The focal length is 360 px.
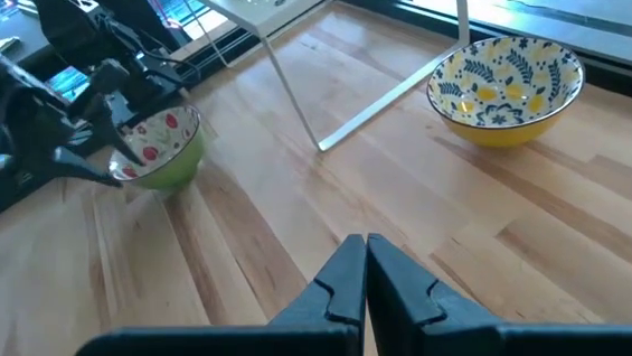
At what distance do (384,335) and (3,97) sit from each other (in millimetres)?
400

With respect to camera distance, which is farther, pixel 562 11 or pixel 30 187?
pixel 562 11

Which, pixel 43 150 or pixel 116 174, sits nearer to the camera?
pixel 43 150

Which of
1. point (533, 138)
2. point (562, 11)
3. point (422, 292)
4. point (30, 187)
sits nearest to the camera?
point (422, 292)

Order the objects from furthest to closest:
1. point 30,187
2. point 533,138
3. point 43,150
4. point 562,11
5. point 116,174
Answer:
point 562,11, point 30,187, point 116,174, point 43,150, point 533,138

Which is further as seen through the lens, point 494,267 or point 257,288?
point 257,288

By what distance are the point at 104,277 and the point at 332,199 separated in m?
0.262

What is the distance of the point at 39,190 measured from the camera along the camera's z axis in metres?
0.577

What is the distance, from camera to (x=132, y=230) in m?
0.432

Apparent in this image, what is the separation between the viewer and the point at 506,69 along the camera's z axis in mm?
337

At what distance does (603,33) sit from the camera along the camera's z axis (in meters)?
1.287

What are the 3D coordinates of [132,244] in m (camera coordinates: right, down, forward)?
(-0.206, 0.075, 0.416)

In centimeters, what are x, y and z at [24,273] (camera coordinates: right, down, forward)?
(-35.5, 11.7, 45.3)

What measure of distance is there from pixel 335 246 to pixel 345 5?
1.540 ft

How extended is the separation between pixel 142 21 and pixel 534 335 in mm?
1120

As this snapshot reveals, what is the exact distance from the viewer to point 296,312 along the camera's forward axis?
0.061 m

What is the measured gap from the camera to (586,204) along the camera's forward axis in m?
0.260

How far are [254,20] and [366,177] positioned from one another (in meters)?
0.171

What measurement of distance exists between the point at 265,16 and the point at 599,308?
0.315 m

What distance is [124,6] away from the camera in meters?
0.928

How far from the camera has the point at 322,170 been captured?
1.258 feet

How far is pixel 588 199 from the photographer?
26.2 cm

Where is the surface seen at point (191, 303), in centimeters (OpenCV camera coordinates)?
(-11.3, 11.5, 33.3)
